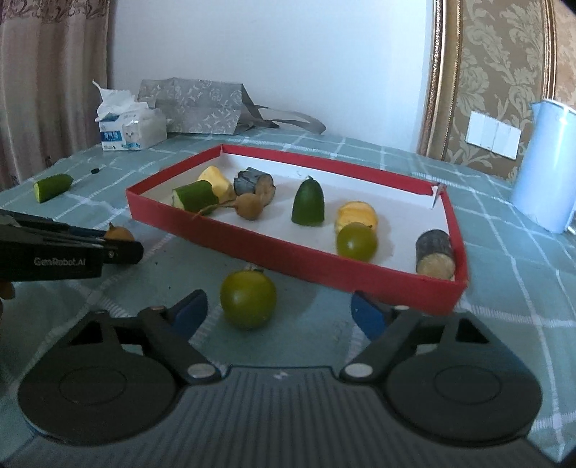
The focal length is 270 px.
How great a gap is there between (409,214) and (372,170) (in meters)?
0.076

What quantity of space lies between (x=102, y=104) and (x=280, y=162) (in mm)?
448

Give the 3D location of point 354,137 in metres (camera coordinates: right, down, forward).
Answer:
(0.222, -0.275, 0.755)

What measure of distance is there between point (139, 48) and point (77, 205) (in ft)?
3.071

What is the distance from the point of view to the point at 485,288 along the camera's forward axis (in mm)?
192

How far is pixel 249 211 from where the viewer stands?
0.837ft

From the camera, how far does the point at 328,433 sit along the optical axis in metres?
0.038

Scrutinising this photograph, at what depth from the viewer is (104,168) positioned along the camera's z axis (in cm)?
39.3

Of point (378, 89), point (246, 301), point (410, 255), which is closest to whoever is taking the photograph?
point (246, 301)

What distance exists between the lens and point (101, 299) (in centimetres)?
16.3

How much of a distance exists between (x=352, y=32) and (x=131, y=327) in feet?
2.727

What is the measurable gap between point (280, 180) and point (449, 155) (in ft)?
1.734

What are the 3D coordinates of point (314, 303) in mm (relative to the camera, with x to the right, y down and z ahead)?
(24, 52, 182)

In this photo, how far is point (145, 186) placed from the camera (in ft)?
0.884

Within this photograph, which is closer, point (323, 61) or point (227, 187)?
point (227, 187)

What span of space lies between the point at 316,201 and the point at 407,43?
668 millimetres

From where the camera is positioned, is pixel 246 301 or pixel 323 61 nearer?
pixel 246 301

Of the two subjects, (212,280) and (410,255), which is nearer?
(212,280)

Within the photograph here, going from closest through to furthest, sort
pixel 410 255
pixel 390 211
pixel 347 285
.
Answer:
pixel 347 285 < pixel 410 255 < pixel 390 211

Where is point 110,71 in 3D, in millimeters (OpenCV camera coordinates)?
(-786, -730, 894)

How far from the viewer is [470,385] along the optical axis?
42mm

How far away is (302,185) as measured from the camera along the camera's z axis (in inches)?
10.17

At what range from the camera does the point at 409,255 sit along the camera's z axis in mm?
229
